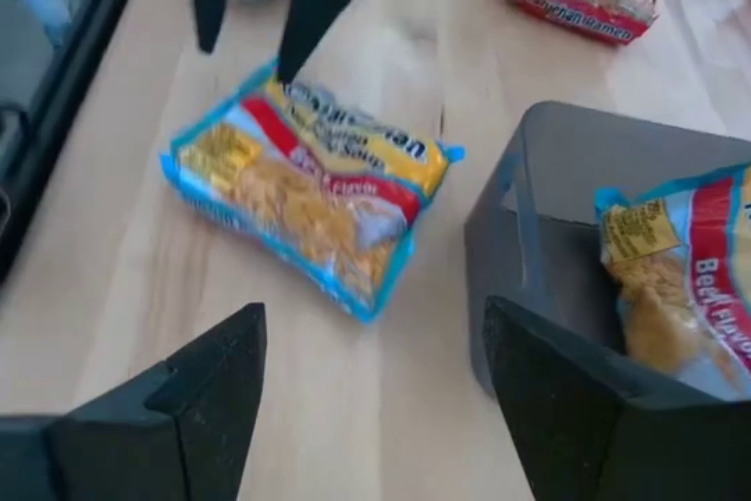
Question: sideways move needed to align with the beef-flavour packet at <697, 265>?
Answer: The off-center distance of the beef-flavour packet at <697, 265> from the gripper centerline is 0.162 m right.

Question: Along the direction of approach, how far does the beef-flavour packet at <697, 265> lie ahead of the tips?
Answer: Along the tool axis, the beef-flavour packet at <697, 265> sits beyond the tool tip by 0.099 m.

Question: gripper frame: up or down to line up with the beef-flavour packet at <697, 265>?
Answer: For pointing at the beef-flavour packet at <697, 265>, the required vertical shift in the gripper's frame is down.

